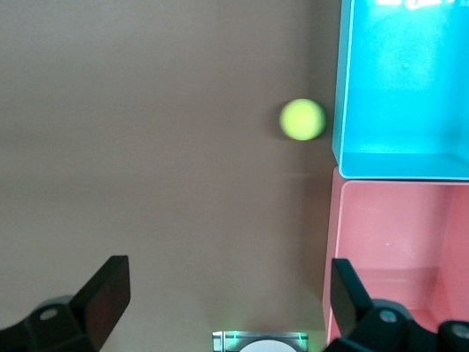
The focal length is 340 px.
Q1. Gripper needs to face the tennis ball at (301, 119). What's the shift across and up/down, in centimetres? A rough figure will do.
A1. 9 centimetres to the right; 5 centimetres up

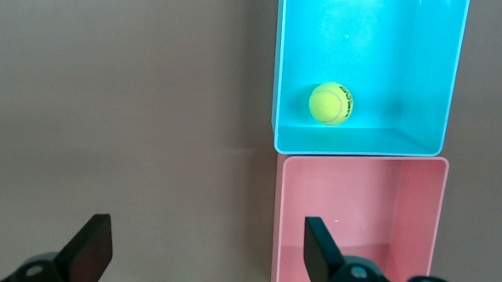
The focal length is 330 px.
Q2. Gripper needs to face the tennis ball at (330, 98). What's the shift across and up/down, in centimetres? A rough figure will do.
A2. 16 centimetres to the right; 3 centimetres up

